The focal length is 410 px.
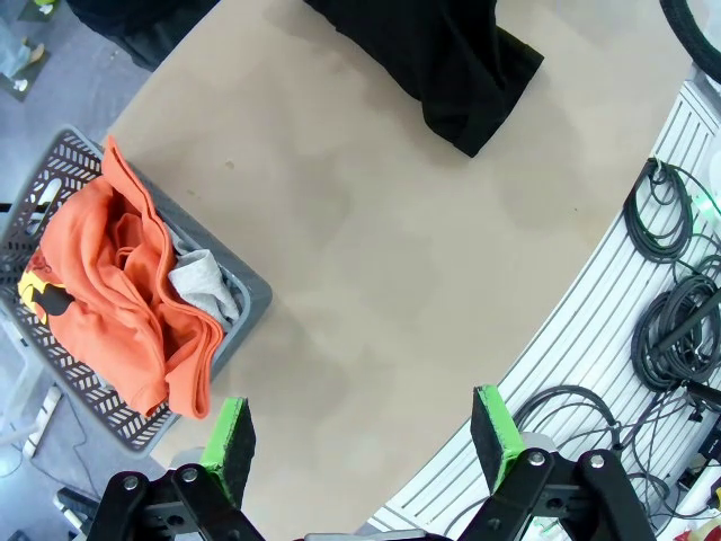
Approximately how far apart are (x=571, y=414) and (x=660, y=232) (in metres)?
0.355

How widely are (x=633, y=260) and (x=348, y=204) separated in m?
0.503

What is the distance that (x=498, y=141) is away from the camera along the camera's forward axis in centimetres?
44.9

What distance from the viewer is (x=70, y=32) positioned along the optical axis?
1366 mm

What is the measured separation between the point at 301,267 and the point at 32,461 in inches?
80.85

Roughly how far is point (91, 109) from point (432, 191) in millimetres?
1632

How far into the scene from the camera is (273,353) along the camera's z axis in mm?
459

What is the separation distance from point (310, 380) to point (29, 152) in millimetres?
1858

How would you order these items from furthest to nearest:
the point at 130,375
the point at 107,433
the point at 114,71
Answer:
1. the point at 114,71
2. the point at 107,433
3. the point at 130,375

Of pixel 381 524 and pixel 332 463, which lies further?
pixel 381 524

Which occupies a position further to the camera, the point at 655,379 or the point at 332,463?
the point at 655,379

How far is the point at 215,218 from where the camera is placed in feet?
1.504

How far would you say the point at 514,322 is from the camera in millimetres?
452

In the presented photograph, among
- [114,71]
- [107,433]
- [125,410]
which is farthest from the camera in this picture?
[114,71]

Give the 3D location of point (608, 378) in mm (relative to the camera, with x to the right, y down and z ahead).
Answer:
(427, 182, 593)

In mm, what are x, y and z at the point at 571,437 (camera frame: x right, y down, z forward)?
(361, 283, 590)

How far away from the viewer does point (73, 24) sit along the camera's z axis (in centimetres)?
136.5

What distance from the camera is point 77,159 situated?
38.5cm

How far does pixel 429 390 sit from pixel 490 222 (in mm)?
207

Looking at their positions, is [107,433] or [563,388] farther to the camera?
[563,388]

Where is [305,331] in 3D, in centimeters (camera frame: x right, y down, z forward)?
(-6.2, 6.8, 45.8)

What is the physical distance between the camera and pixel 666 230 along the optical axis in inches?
22.86

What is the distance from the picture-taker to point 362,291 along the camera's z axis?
1.494ft
